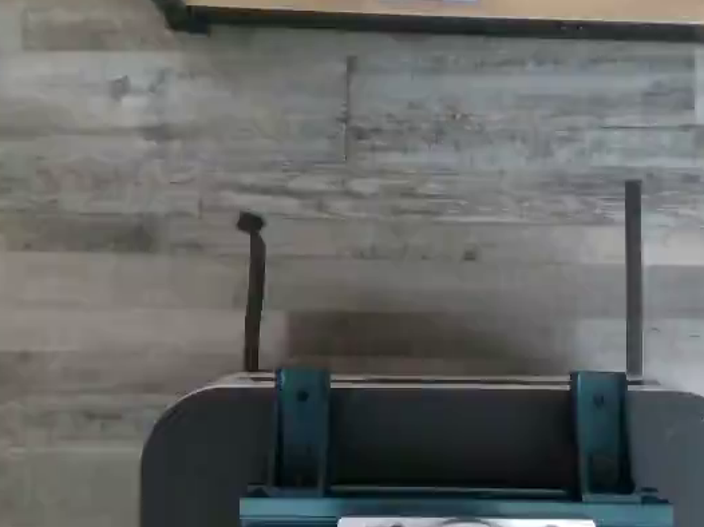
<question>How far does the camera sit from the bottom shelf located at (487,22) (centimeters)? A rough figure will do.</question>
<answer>92 cm</answer>
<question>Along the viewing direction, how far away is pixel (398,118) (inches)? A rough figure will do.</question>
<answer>39 in</answer>
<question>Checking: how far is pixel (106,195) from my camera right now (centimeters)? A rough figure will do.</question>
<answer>101 cm</answer>
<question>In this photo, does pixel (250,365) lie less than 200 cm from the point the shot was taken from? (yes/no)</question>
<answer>yes</answer>
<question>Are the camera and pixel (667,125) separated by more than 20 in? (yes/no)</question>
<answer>yes</answer>
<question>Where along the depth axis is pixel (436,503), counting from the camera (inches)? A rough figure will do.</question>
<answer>23 in</answer>
